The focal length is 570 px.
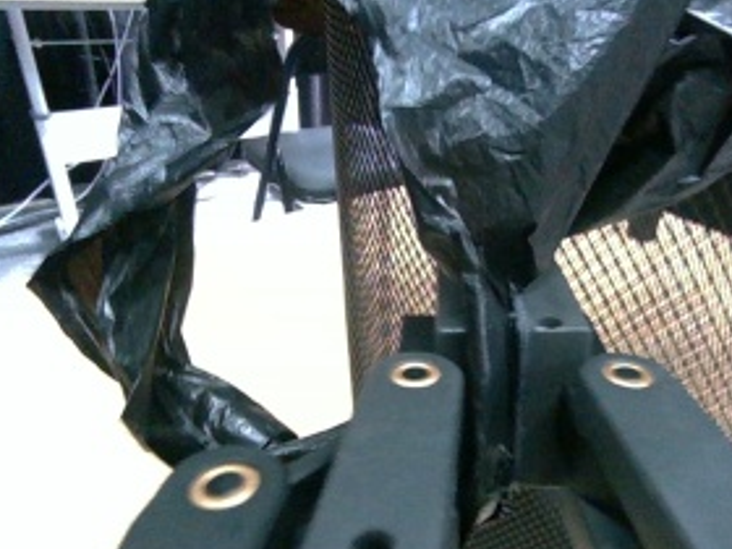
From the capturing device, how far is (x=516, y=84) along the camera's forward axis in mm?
82

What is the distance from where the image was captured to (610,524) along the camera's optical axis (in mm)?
67

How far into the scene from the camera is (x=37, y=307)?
479 millimetres

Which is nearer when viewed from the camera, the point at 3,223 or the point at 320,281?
the point at 320,281

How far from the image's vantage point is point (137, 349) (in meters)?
0.131

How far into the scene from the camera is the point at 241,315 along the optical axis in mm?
468

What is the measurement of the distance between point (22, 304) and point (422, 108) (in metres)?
0.489

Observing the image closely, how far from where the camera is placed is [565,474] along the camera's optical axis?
0.080 metres

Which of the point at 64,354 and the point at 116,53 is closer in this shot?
the point at 64,354

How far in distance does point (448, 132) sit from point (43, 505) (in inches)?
12.84

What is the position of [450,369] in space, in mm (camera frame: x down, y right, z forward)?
(13, 12, 75)

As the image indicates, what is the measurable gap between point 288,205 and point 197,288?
74.8cm

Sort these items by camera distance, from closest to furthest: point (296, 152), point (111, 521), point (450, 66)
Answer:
point (450, 66) → point (111, 521) → point (296, 152)

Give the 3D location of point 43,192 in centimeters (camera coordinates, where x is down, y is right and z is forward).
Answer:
(-28.7, -110.8, 210.7)

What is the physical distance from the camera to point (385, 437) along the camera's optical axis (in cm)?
6.4

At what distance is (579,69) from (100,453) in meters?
0.350

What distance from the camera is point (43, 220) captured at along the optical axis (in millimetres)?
2022
